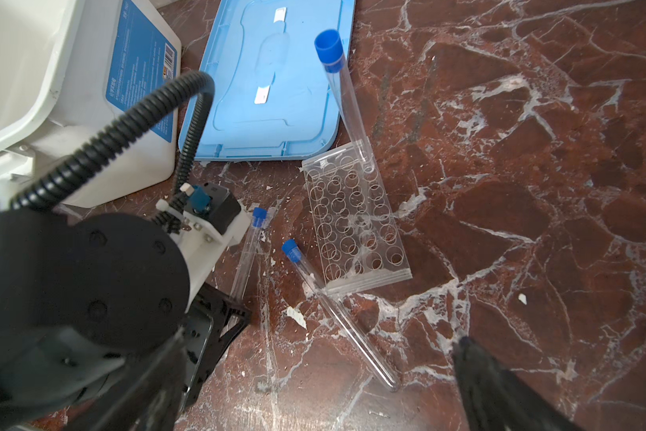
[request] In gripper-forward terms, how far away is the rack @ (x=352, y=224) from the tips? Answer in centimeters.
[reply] 18.0 cm
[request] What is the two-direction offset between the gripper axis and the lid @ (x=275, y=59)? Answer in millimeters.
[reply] Left: 55 mm; up: 77 mm
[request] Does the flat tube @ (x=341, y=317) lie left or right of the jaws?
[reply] Right
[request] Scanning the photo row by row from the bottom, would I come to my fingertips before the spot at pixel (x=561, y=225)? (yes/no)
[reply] Yes
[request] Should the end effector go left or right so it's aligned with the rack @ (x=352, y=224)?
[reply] Right
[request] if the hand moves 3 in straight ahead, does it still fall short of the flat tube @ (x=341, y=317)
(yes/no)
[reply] Yes
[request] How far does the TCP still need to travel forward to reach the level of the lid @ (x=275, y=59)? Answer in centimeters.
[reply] 37.8 cm
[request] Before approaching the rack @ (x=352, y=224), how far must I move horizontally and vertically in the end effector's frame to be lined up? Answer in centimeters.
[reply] Right: 4.2 cm; down: 6.7 cm
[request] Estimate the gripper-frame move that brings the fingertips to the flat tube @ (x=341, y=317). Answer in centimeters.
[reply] Right: 2.7 cm; down: 13.0 cm; forward: 12.2 cm
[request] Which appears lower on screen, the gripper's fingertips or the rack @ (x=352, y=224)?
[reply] The gripper's fingertips
